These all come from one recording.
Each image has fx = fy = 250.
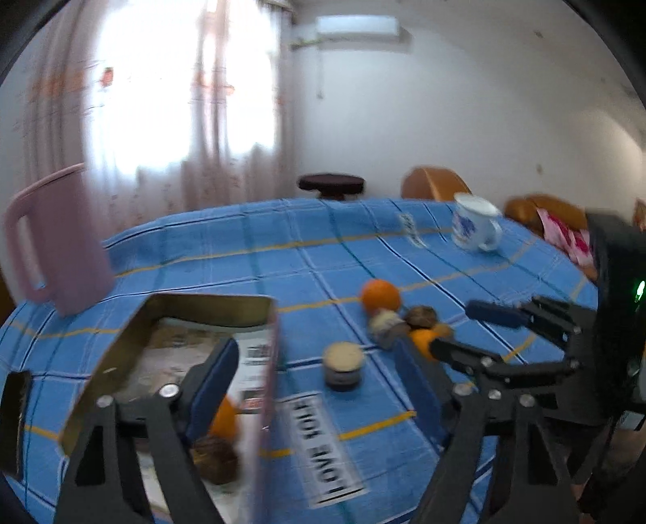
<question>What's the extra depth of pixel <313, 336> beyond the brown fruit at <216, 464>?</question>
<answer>13.8 cm</answer>
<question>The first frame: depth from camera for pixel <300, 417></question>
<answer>16.6 cm</answer>
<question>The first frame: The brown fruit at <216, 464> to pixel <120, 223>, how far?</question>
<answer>107.3 cm</answer>
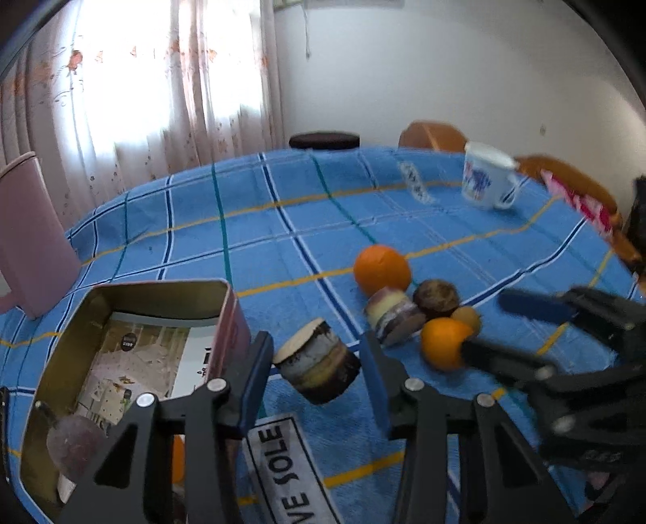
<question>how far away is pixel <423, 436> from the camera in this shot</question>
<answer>5.3 cm</answer>
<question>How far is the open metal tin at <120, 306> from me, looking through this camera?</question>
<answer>16.9 cm</answer>
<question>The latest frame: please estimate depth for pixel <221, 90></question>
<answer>121.8 cm</answer>
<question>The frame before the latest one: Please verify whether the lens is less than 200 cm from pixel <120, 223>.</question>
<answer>yes</answer>
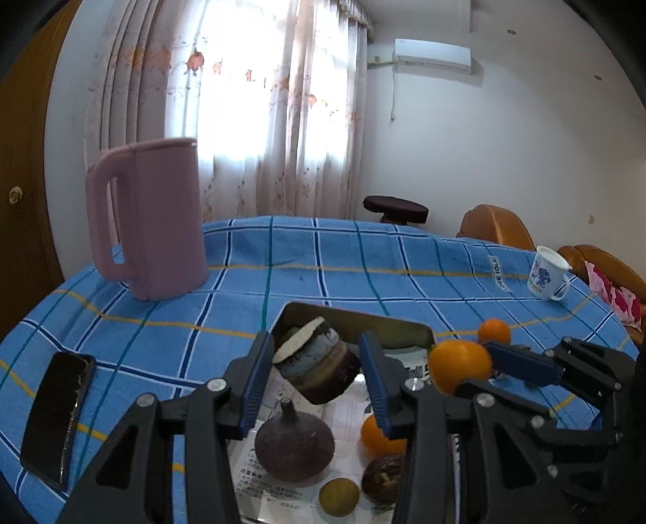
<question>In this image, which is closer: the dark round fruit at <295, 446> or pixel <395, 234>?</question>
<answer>the dark round fruit at <295, 446></answer>
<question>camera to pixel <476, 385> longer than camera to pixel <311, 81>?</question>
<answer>no</answer>
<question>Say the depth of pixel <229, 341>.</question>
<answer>24.1 cm</answer>
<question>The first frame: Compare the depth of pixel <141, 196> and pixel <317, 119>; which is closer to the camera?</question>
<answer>pixel <141, 196></answer>
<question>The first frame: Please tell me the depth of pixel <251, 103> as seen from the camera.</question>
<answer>156.2 cm</answer>
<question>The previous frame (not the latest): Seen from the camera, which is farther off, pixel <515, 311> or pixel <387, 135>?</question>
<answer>pixel <387, 135></answer>
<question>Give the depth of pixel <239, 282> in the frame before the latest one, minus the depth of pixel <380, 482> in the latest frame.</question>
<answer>11.4 cm</answer>
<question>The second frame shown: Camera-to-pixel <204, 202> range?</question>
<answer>31.5 cm</answer>
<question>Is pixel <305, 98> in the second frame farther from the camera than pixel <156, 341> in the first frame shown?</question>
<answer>yes</answer>
